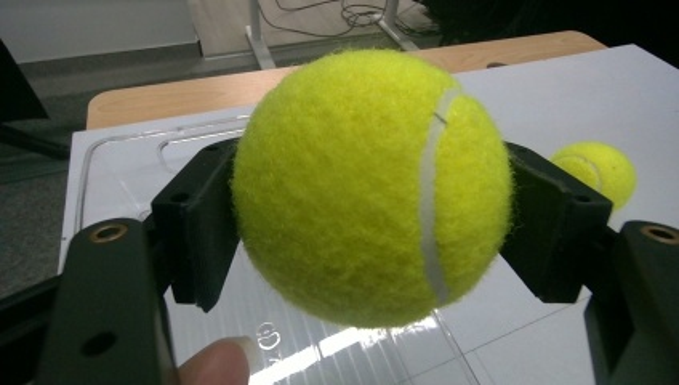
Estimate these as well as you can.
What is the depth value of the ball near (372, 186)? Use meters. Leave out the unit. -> 0.067
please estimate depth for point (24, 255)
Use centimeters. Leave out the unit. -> 95.2
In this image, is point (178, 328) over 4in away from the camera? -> Yes
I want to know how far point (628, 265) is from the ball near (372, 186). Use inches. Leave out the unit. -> 2.0
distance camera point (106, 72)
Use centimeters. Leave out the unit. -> 154.9
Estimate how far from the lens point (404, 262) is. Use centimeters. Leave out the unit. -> 7.0
